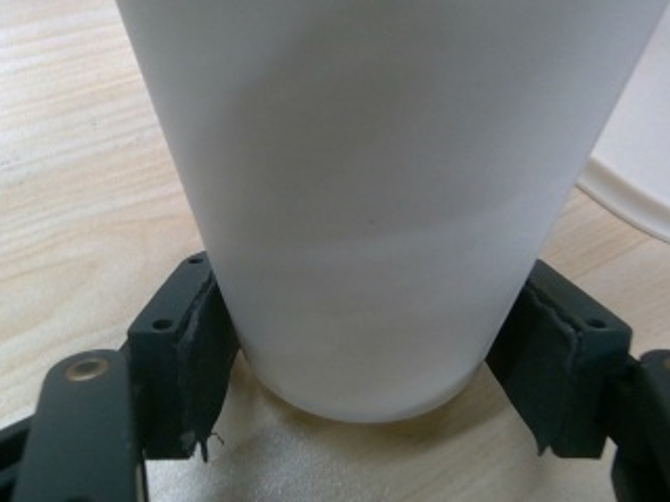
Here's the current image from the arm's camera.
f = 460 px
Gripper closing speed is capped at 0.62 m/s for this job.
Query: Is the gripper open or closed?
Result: Partly open, jaws apart
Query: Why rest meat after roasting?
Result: Resting helps the meat keep more of its juices when it is cut.
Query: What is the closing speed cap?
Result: 0.62 m/s
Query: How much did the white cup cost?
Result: I can't tell the cup's price from the photo.
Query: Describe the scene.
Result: A plain white cup stands between two dark gripper jaws on a pale surface with a wood-grain pattern. Part of another white object with a curved rim shows at the right edge.
Query: how far between the cup at [373, 199] and the spot at pixel [30, 367]
No need to be exact.
Result: About 10 cm, straight-line.
